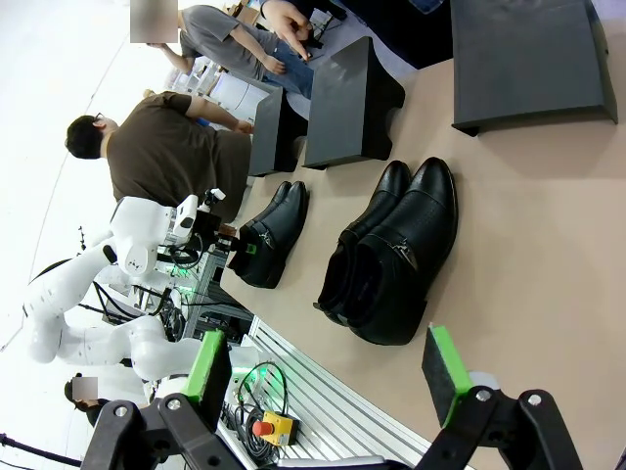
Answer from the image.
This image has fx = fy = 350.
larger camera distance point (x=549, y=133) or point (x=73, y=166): Point (x=73, y=166).
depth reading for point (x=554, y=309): 12.0 inches.
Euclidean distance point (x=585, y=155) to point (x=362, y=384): 17.2 inches.
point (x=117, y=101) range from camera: 159.5 inches.
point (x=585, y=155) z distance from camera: 12.2 inches.
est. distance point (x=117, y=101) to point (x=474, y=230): 197.8 inches.
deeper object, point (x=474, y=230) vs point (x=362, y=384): Point (x=362, y=384).
